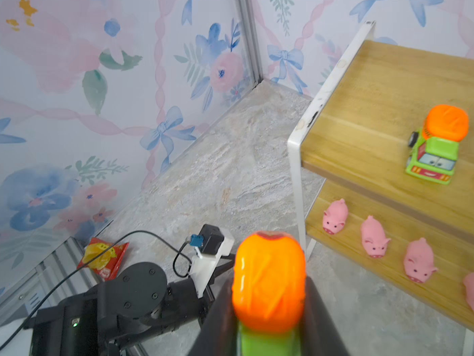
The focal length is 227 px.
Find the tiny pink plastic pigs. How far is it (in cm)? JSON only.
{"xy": [374, 237], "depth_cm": 30.1}
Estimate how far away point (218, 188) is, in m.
0.602
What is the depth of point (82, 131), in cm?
49.5
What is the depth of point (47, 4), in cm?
37.7
